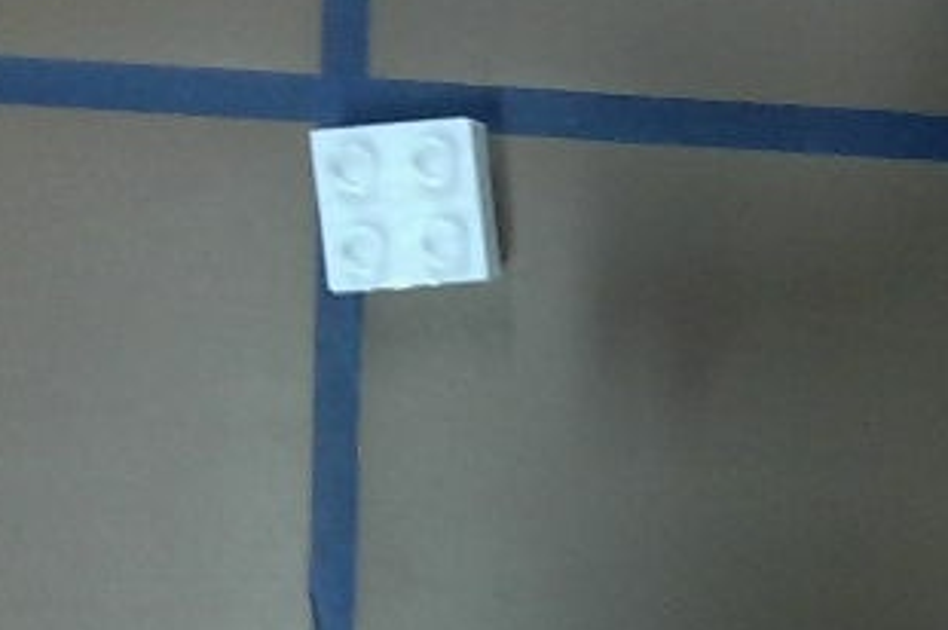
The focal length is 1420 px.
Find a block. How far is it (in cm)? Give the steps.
Location: (402, 188)
Opposite edges: (319, 212), (490, 197)
Apparent span = sqrt((490 - 319)**2 + (212 - 197)**2) = 172 px
Real span ~ 3.4 cm
Distance from the camera = focal length * real span / apparent span = 1420 * 3.4 / 172 = 28.1 cm
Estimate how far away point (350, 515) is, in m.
0.306
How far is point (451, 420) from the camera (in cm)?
30.5
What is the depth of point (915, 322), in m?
0.303
